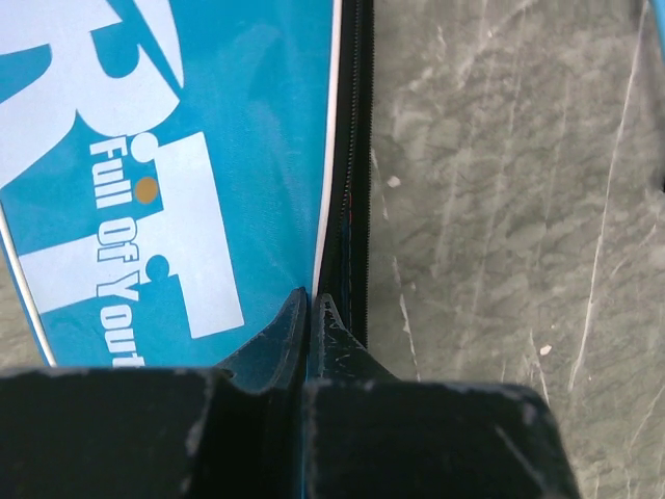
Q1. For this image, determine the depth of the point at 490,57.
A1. around 238 millimeters

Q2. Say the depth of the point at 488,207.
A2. around 242 millimeters

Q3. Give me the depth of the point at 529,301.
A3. around 249 millimeters

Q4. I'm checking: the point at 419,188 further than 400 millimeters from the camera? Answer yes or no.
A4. no

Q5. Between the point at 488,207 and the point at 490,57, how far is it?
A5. around 88 millimeters

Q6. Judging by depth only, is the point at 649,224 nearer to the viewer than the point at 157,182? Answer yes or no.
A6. no

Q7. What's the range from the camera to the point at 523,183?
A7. around 245 millimeters

